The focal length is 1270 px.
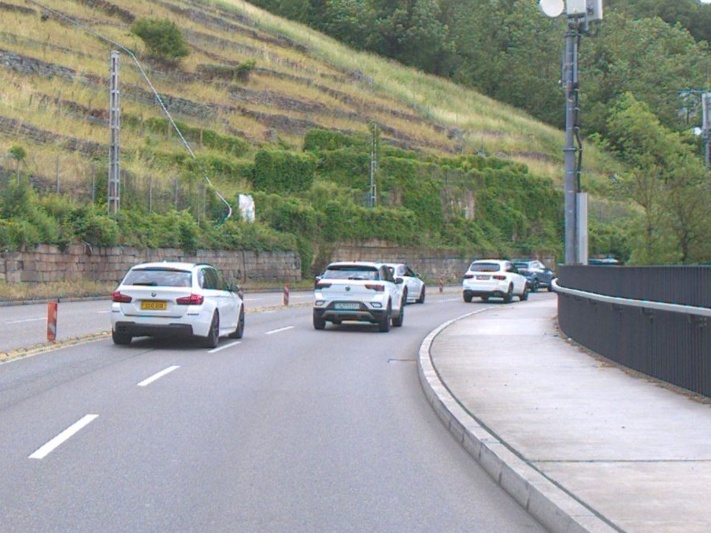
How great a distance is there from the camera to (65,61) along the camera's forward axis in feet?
228

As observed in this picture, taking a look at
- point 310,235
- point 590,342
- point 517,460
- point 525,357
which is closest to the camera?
point 517,460

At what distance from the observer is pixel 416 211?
79247 millimetres

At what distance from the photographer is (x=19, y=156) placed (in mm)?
41742

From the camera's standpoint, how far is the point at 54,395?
14.2m

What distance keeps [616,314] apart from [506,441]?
27.2 ft

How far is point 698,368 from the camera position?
45.7ft

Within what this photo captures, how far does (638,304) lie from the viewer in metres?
16.0

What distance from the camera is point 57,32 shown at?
7502cm

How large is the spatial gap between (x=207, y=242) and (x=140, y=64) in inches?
942

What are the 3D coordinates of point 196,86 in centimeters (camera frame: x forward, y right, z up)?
(7576, -954, 1030)

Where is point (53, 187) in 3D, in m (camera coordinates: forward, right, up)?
(45.99, -11.13, 2.78)

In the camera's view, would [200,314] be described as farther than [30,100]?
No

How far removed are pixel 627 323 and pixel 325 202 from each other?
51756 millimetres

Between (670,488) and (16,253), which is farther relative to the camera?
(16,253)

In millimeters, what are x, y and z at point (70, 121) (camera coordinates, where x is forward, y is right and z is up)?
(61177, -13936, 6777)

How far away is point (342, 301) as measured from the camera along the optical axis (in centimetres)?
2872

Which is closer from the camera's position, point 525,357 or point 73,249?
point 525,357

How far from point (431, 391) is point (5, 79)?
53105mm

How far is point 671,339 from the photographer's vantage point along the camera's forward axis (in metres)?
15.0

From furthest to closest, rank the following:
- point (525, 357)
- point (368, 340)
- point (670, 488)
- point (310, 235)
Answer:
1. point (310, 235)
2. point (368, 340)
3. point (525, 357)
4. point (670, 488)

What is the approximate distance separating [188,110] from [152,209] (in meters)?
20.2

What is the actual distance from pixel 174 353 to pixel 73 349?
1.87 m
